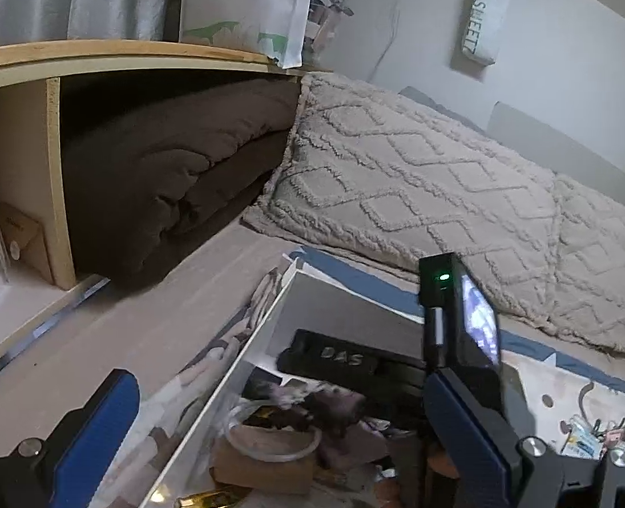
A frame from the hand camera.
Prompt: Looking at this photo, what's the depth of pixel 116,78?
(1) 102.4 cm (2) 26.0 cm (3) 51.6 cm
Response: 3

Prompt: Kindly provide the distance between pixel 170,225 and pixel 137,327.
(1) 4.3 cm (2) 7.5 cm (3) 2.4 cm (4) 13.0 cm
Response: 4

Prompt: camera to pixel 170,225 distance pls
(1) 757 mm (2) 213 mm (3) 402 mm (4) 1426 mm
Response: 3

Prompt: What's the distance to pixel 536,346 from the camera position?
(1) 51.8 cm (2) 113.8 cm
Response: 1

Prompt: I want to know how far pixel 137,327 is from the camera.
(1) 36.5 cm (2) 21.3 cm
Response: 1

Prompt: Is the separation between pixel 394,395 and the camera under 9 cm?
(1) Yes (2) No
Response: 2

